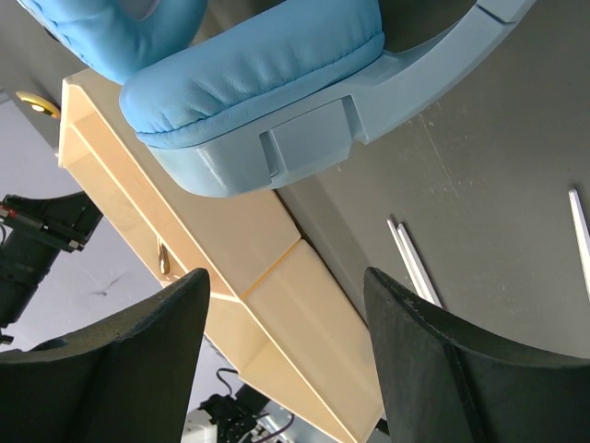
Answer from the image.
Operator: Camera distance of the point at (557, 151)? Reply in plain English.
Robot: That's 12.9 centimeters.
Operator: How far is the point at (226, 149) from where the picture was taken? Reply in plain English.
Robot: It's 10.3 centimeters away.
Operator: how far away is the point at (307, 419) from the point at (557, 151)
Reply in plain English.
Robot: The distance is about 31.6 centimeters.
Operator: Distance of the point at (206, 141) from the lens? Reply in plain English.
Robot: Its depth is about 10.1 centimeters.
